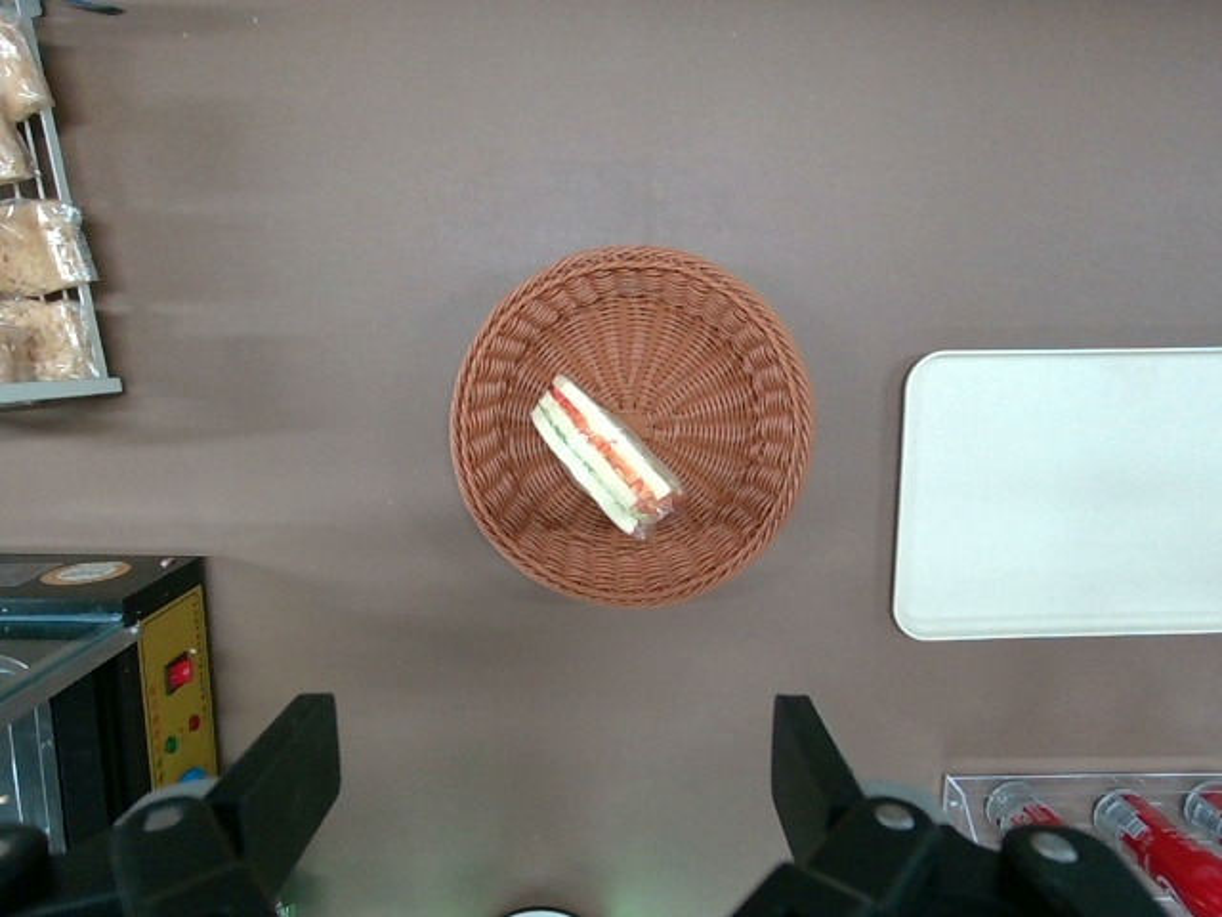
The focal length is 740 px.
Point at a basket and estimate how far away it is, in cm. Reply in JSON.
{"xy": [745, 495], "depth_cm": 63.9}
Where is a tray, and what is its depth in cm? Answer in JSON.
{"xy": [1072, 495], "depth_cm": 67.0}
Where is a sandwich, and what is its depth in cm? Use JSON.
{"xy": [604, 461], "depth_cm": 56.1}
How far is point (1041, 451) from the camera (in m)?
0.663
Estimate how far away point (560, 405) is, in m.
0.597
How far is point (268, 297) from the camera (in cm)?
62.6
